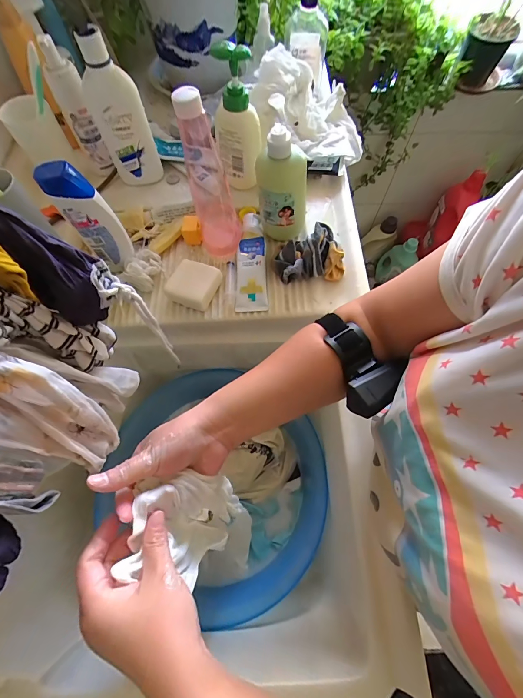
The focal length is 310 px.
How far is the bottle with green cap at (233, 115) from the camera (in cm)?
45.3
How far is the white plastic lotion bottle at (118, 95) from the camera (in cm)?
45.9
